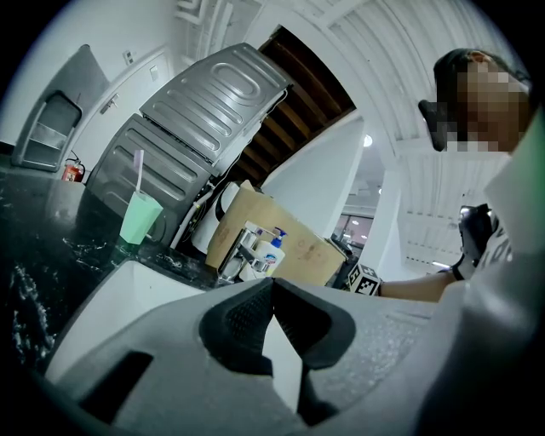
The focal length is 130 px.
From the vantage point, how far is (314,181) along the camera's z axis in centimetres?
130.6

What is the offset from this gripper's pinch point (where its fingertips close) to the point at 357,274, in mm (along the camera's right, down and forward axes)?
(229, 113, 196)

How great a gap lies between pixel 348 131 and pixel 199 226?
204.1cm

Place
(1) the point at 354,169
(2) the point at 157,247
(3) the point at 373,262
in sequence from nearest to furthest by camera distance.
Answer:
(2) the point at 157,247
(1) the point at 354,169
(3) the point at 373,262

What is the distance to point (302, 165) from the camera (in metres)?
1.726

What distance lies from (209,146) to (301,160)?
160.0 cm

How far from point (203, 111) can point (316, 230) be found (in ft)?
3.353

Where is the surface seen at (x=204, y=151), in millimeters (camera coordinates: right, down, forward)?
(-308, -292, 506)

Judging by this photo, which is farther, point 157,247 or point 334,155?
point 334,155

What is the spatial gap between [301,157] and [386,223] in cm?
149.6

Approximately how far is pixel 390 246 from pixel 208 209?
2221 mm

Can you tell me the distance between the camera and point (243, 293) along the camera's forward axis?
7.9 centimetres

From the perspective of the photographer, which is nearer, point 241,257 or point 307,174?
point 241,257

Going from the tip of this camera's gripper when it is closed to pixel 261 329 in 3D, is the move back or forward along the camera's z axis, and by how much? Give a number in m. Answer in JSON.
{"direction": "back", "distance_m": 0.025}

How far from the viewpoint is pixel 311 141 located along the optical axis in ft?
5.268

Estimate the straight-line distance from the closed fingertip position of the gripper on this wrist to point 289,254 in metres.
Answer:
0.365

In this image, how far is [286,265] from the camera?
1.534 ft

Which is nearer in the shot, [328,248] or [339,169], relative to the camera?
[328,248]

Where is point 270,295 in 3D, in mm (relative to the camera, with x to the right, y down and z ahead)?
(-2, 67, 97)

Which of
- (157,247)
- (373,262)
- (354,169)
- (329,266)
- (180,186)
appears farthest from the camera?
(373,262)

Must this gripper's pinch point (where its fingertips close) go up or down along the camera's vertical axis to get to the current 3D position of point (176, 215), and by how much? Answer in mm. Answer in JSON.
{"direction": "up", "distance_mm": 56}

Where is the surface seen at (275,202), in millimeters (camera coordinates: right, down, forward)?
(8, -44, 423)

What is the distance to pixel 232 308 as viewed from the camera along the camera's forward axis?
6.1 centimetres

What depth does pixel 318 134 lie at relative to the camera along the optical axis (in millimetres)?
1510

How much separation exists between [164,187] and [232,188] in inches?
34.59

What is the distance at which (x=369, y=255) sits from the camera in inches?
48.93

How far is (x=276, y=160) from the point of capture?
1962 millimetres
